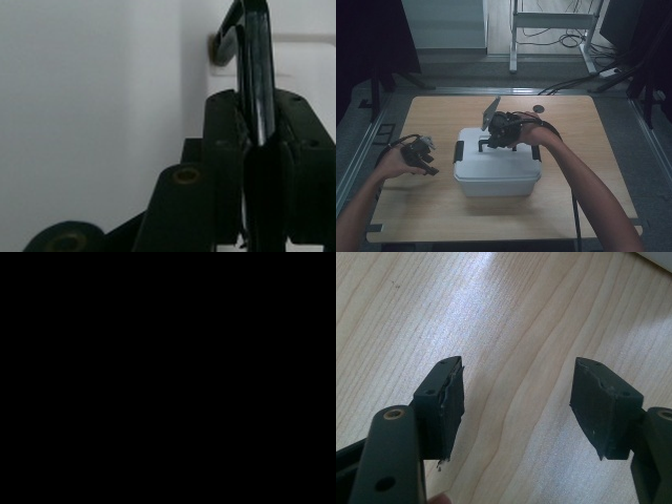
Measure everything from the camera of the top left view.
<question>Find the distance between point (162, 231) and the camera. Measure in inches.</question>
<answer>approximately 2.4 in</answer>
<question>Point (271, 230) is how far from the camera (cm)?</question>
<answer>approximately 8.5 cm</answer>
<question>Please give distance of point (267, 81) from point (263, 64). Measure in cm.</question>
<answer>approximately 0.5 cm</answer>
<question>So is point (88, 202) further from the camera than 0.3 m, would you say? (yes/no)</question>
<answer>no</answer>
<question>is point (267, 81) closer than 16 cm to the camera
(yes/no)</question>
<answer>yes</answer>
